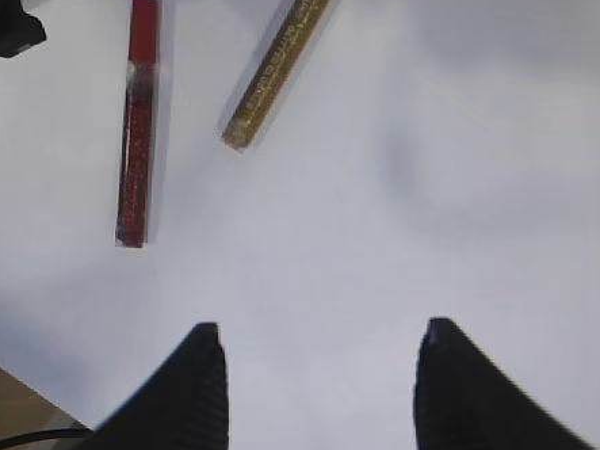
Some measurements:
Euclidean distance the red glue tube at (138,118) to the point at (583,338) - 24.5 centimetres
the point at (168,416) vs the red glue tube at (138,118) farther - the red glue tube at (138,118)
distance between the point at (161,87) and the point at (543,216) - 20.6 centimetres
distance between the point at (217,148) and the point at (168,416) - 27.4 centimetres
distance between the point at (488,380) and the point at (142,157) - 28.7 centimetres
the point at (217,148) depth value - 35.1 centimetres
